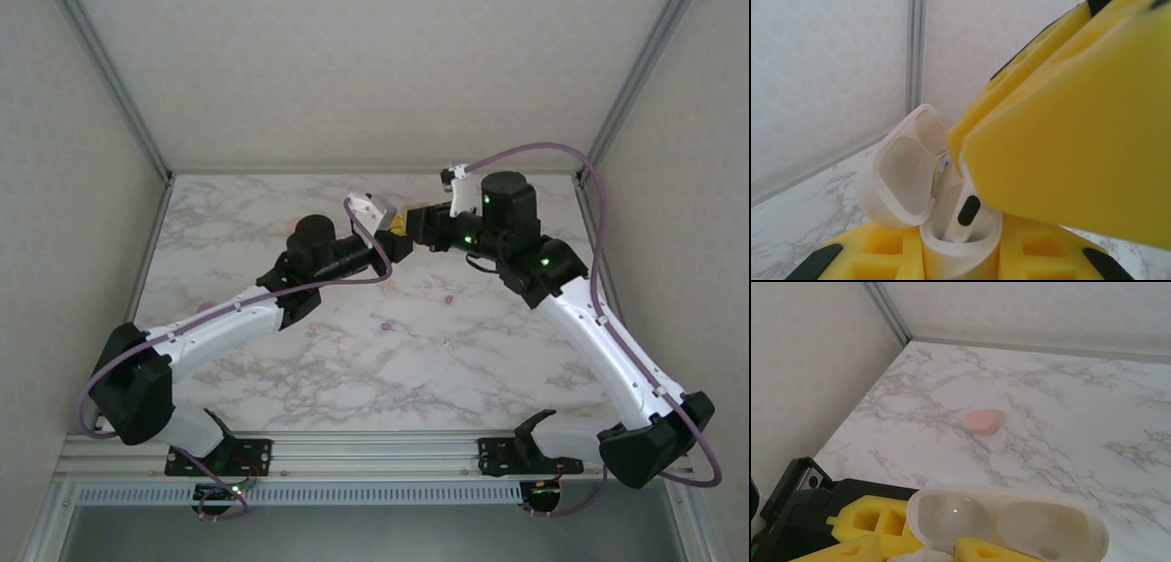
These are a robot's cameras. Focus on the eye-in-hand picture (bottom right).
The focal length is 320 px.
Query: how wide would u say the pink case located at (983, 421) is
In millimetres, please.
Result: ~63 millimetres
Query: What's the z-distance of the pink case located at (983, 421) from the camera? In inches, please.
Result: ~22.6 inches
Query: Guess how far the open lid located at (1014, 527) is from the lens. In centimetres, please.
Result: ~9.8 centimetres
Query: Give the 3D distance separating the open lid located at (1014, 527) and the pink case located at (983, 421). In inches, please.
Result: ~19.2 inches
